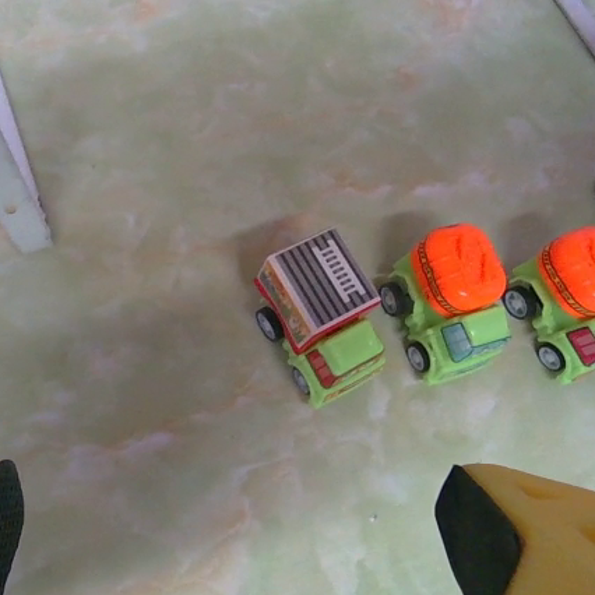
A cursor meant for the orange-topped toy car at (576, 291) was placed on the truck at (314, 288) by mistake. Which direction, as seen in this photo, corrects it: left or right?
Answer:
right
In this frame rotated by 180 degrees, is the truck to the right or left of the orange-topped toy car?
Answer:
right
